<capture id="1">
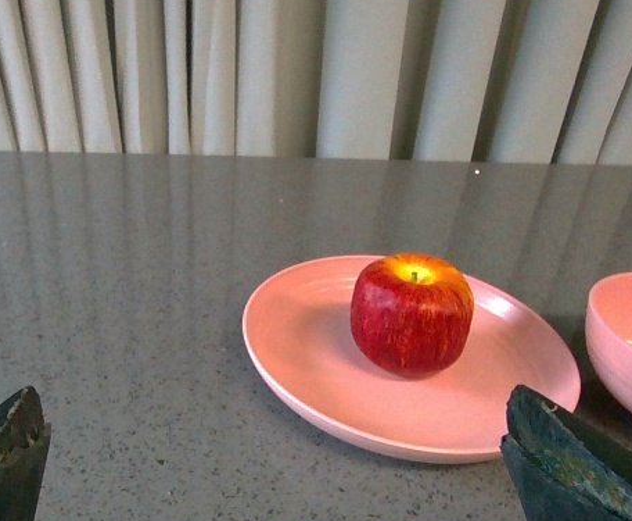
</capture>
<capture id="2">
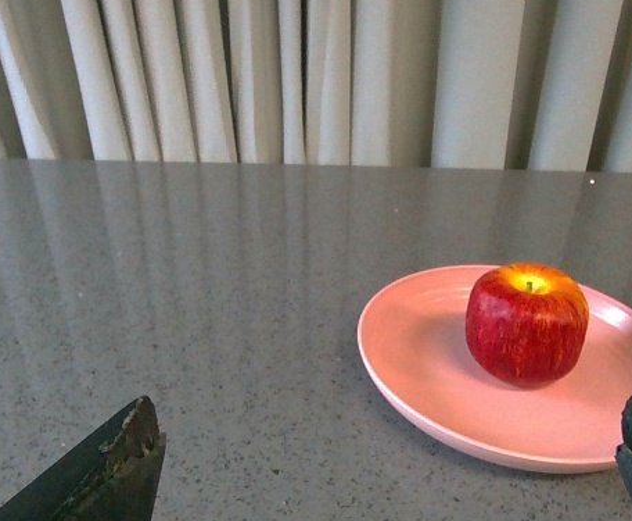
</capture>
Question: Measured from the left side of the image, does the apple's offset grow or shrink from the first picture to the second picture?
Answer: grow

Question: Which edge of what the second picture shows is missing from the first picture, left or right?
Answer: left

